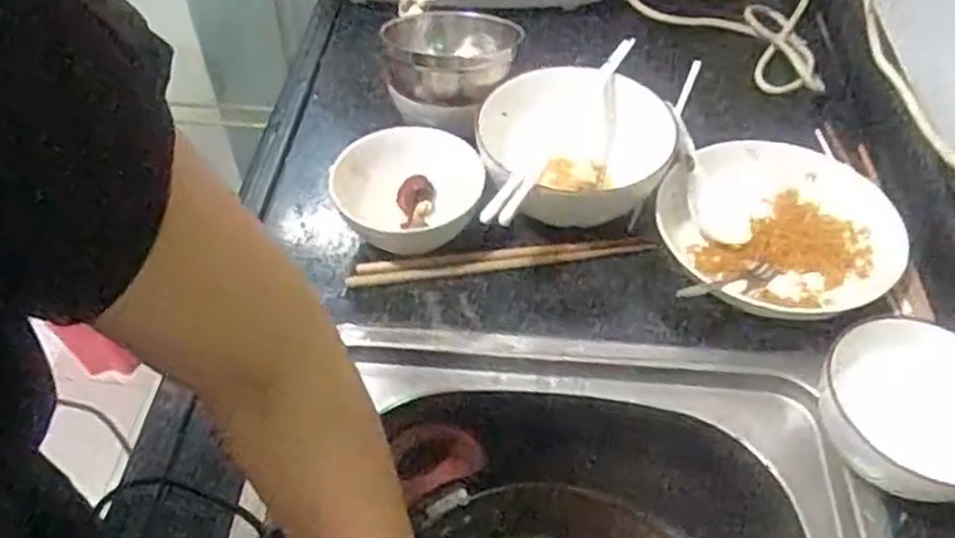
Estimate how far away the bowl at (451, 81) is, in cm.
63.9
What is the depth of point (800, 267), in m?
0.56
